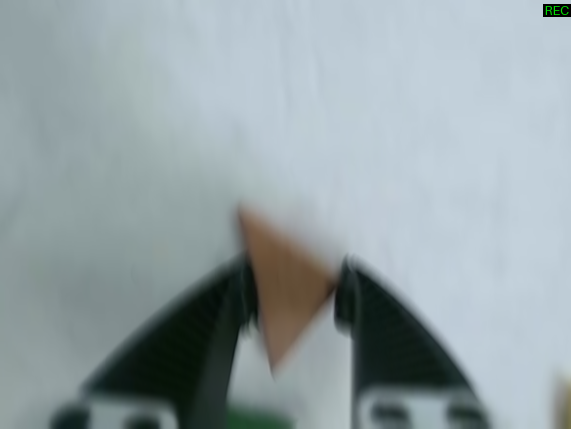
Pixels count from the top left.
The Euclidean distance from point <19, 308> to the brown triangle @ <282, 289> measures 3.0 inches.
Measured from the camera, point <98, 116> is 4.6 inches away.
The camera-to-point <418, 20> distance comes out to 4.3 inches.
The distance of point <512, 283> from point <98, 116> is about 4.9 inches.
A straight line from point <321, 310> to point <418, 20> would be 3.2 inches long.
